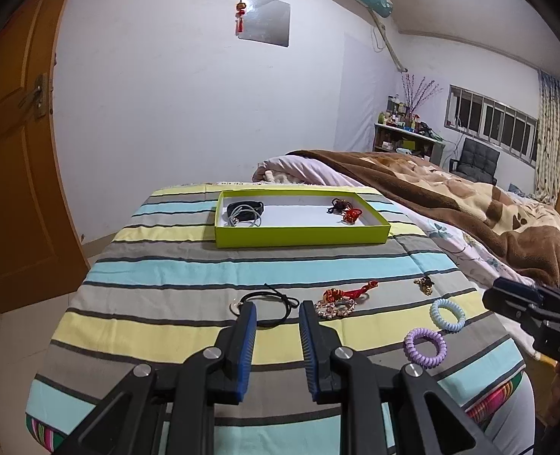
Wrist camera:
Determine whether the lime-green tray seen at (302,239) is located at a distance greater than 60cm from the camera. no
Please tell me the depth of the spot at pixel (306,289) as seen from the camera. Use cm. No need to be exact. around 27cm
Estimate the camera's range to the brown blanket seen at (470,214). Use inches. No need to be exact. around 26in
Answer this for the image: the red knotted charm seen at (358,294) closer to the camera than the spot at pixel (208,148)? yes
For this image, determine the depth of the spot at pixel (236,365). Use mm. around 68mm
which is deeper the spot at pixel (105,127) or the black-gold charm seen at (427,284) the spot at pixel (105,127)
